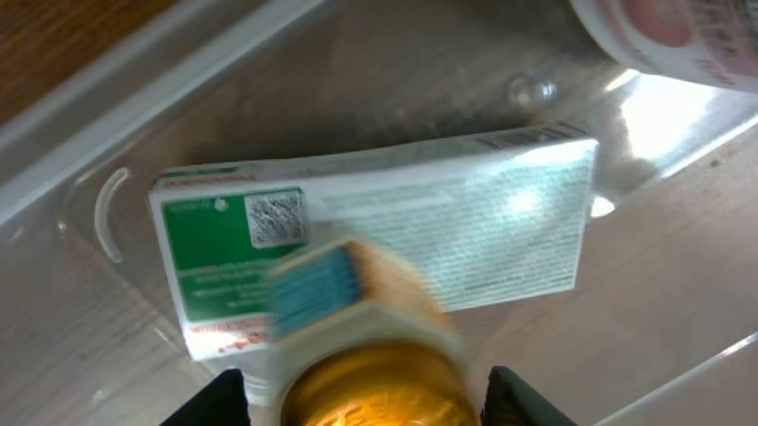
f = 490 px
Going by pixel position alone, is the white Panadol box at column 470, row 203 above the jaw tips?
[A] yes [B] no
A
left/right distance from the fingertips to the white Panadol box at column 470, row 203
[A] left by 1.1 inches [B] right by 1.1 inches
B
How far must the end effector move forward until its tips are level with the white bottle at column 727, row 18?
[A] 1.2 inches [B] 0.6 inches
A
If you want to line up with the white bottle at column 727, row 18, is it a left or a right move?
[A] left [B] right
B
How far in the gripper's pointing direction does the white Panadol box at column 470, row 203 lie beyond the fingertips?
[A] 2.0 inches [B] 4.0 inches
A
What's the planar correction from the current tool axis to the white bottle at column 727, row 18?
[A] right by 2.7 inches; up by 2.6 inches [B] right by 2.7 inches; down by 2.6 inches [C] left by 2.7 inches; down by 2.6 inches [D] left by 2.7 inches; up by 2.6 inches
A
